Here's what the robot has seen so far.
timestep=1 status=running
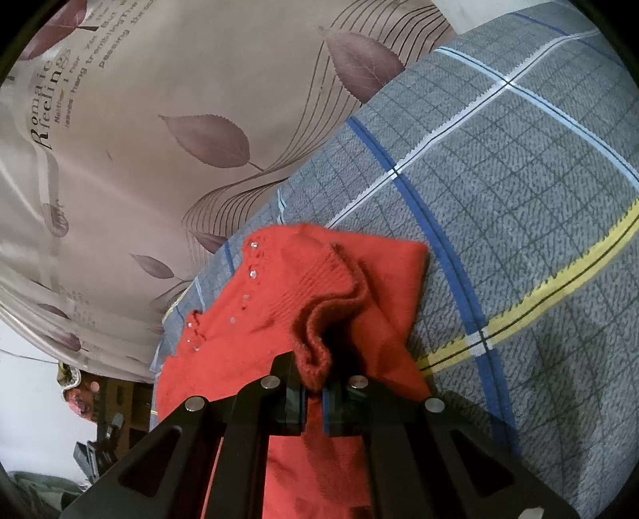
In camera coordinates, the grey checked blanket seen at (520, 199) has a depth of 7 cm.
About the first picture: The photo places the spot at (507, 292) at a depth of 7 cm.
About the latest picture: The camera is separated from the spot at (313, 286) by 11 cm.
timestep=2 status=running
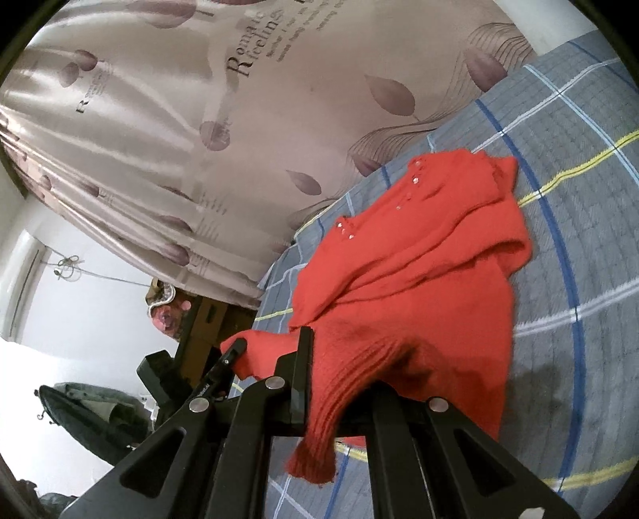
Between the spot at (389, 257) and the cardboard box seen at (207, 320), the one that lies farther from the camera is the cardboard box seen at (207, 320).
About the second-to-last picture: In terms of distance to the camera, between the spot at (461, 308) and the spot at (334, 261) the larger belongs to the spot at (334, 261).
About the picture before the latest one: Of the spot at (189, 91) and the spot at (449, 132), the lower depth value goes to the spot at (449, 132).
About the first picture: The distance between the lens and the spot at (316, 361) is 9 cm.
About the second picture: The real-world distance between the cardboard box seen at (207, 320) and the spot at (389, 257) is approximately 115 cm.
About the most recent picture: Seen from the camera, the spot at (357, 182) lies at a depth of 47 cm.
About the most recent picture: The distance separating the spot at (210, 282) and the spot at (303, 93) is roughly 102 cm.
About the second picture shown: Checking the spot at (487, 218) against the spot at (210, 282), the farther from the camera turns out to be the spot at (210, 282).
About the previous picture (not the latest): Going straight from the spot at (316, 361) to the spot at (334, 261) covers 4 cm.
